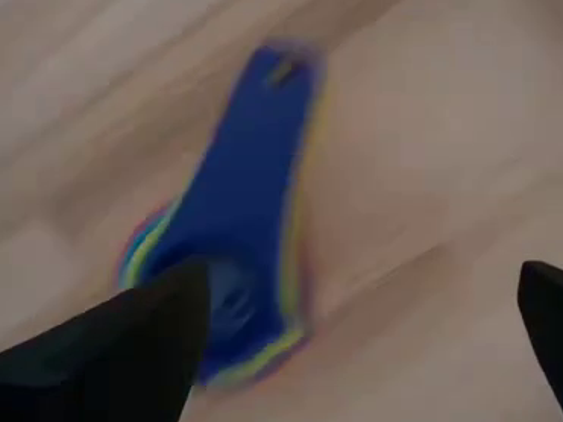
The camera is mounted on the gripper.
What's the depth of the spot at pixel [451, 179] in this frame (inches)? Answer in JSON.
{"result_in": 9}
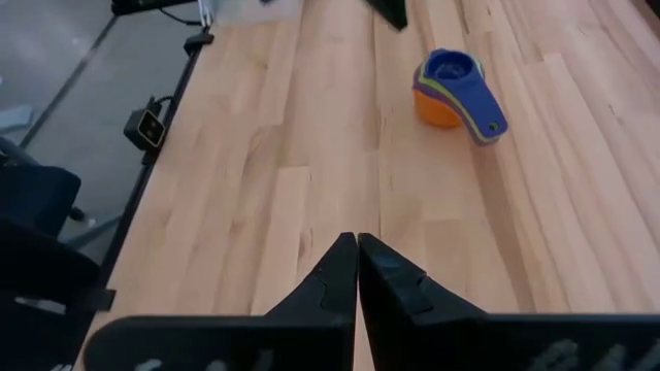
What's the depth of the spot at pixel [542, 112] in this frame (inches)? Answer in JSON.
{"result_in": 16}
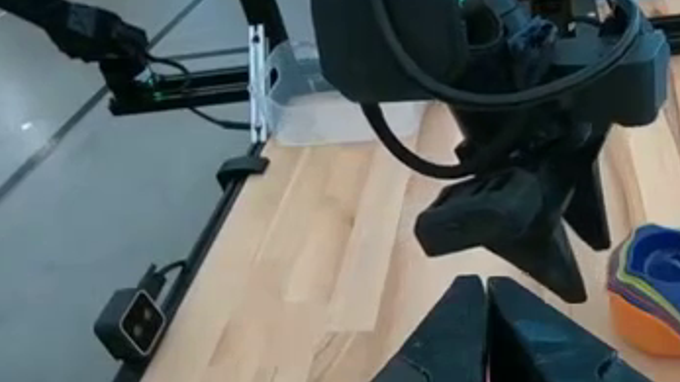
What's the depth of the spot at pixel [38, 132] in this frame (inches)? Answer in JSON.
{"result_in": 124}
